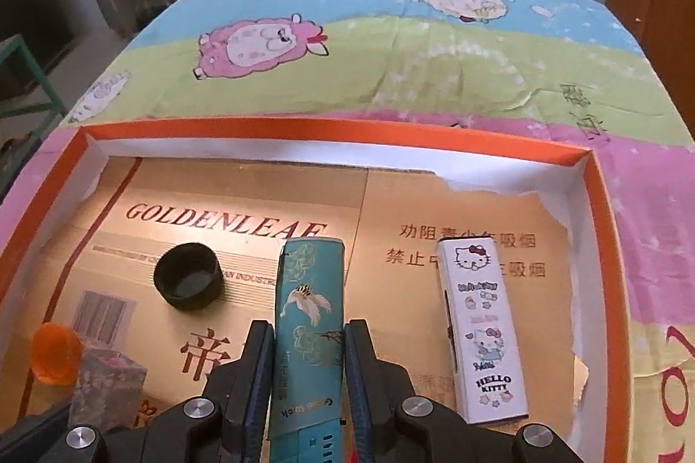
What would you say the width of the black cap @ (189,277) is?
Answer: About 3.0 centimeters, judging by the image.
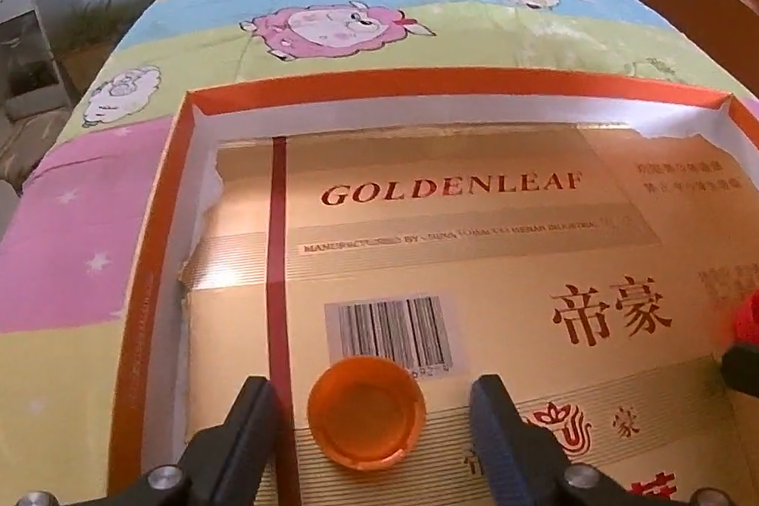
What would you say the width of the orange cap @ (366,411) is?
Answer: About 3.0 centimeters, judging by the image.
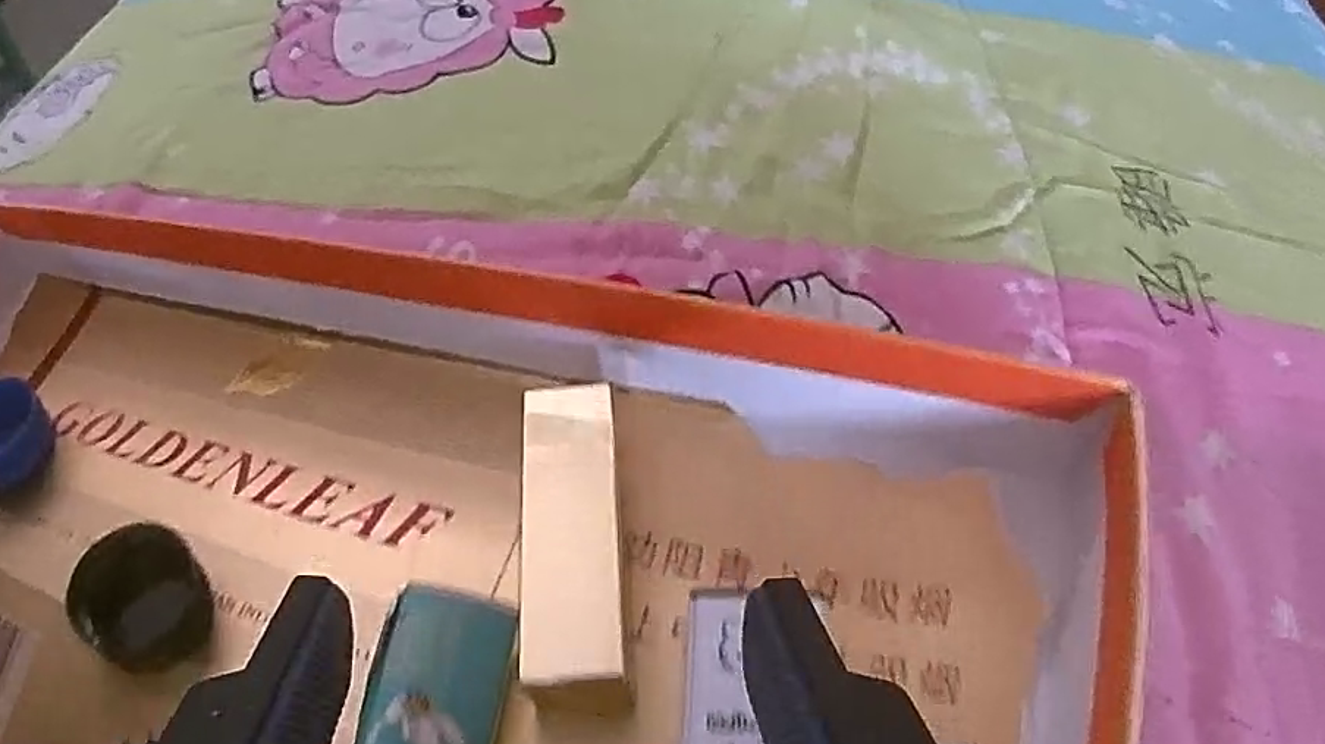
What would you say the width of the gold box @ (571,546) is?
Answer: About 1.8 centimeters, judging by the image.
